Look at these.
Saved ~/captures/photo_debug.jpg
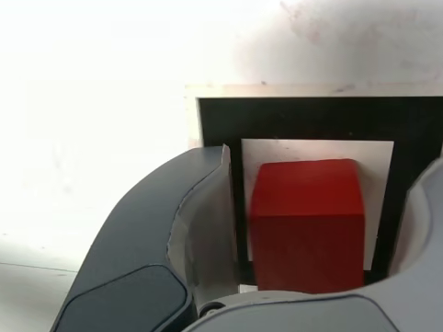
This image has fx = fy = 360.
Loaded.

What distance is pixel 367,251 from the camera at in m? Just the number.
0.169

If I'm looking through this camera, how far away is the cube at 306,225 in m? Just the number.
0.122

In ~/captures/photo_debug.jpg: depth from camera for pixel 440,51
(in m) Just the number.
0.124

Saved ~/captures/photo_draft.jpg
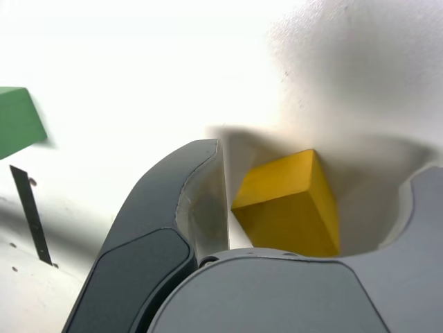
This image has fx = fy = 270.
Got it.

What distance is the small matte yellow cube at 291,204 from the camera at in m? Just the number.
0.121

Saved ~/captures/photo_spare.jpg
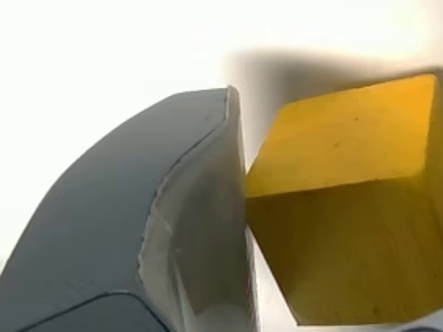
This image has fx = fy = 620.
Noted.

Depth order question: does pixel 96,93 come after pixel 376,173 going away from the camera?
Yes.

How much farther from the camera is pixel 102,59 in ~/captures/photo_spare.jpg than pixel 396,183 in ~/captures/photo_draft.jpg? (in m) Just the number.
0.044

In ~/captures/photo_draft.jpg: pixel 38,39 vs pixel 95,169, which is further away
pixel 95,169

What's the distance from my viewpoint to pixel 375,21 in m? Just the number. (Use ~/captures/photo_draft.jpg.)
0.110

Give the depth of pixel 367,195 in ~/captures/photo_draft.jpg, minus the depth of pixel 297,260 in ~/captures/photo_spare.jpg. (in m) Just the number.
0.022

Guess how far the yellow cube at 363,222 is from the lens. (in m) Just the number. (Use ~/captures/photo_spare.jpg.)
0.119

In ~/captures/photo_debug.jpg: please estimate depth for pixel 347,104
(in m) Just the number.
0.139

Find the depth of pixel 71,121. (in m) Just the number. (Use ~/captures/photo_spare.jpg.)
0.205

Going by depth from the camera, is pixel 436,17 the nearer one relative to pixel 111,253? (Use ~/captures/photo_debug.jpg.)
No.

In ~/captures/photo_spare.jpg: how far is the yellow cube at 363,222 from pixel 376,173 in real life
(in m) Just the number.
0.010

